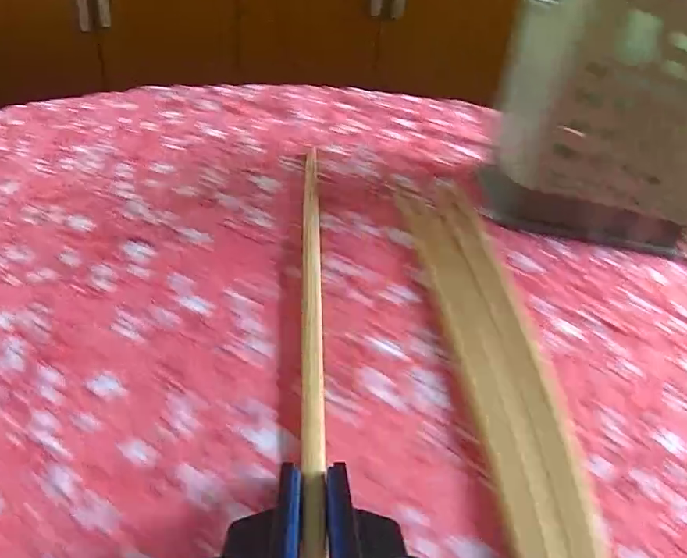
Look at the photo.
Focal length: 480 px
Input: Estimate depth: the spot at pixel 371,429.
Output: about 0.138m
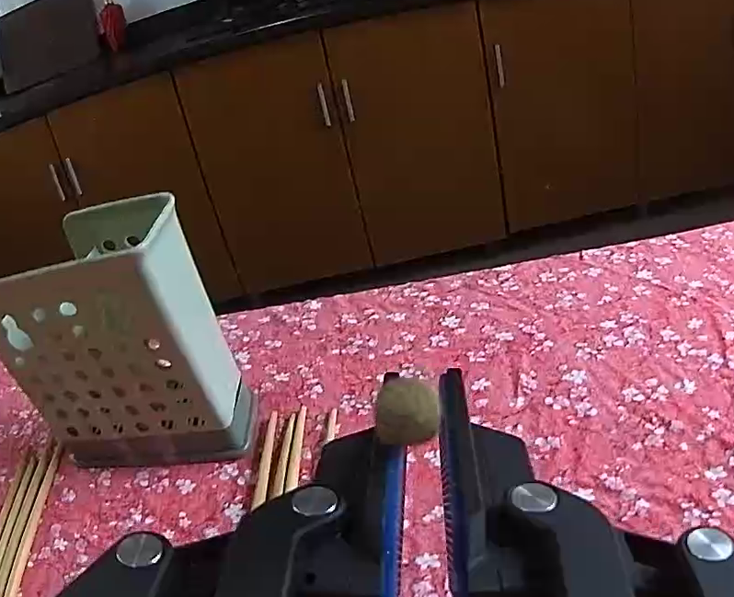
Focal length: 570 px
Input: Estimate depth: the spot at pixel 311,59.
Output: about 1.257m
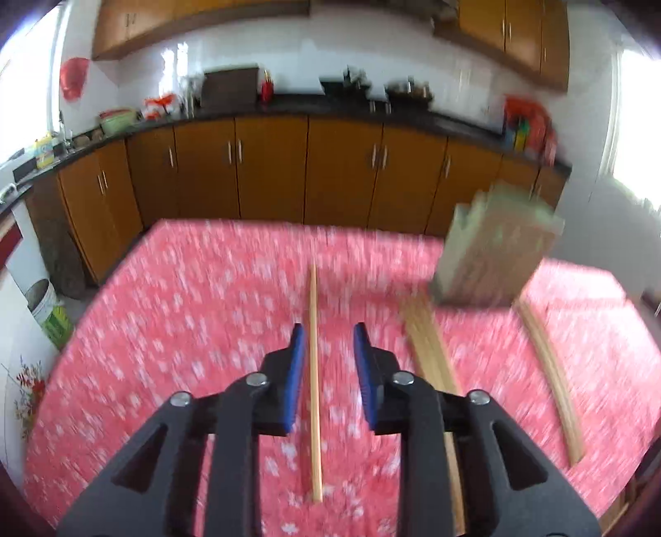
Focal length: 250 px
Input: Estimate depth: the spot at pixel 341,62.
Output: about 1.296m
